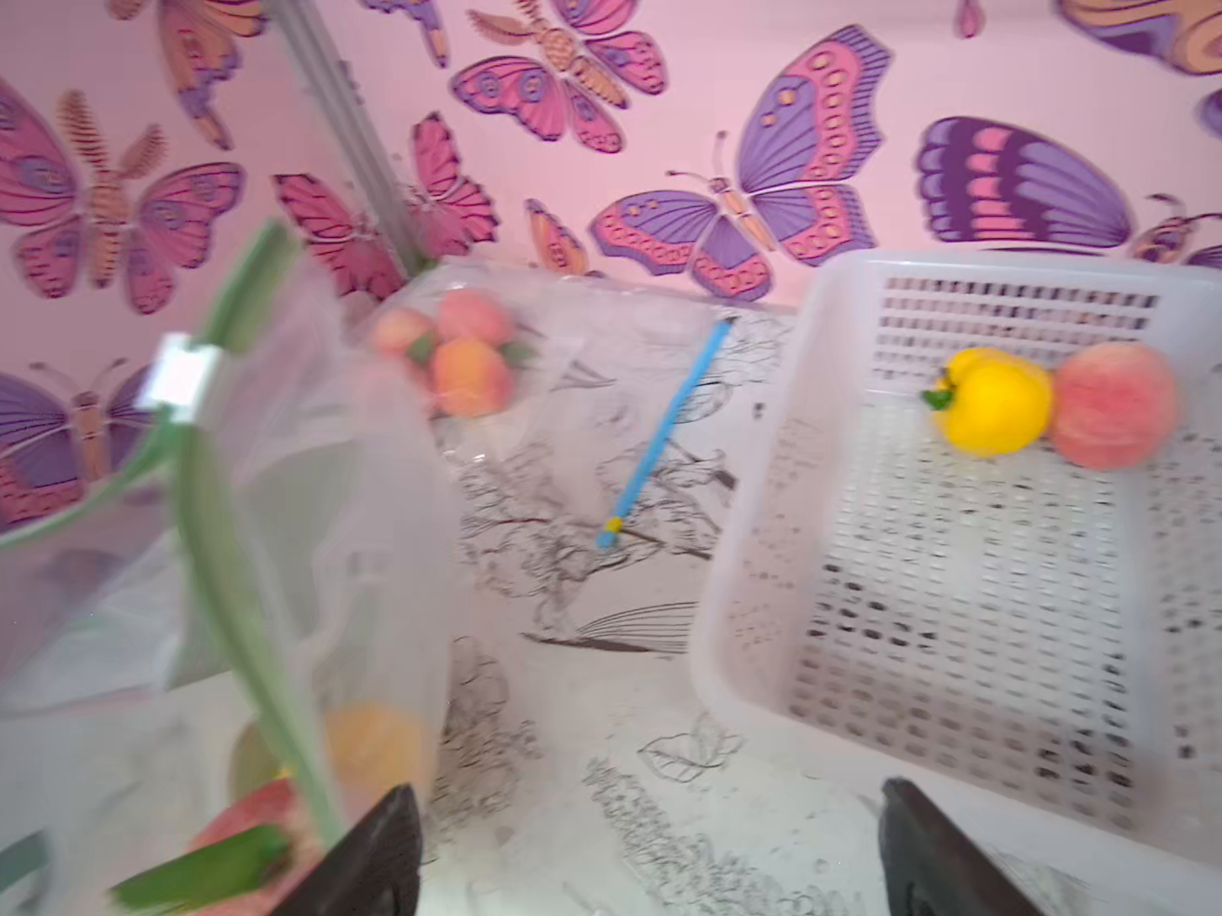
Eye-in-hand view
Taking x as the pixel column, increasing rightward, which object would argmin over x return: the peach at (473, 383) or the yellow fruit at (990, 397)?
(a) the yellow fruit (b) the peach

(b)

Which way does the peach at (473, 383) slide in the picture if it's pulled away from the yellow fruit at (990, 397), right or left?
(a) right (b) left

(b)

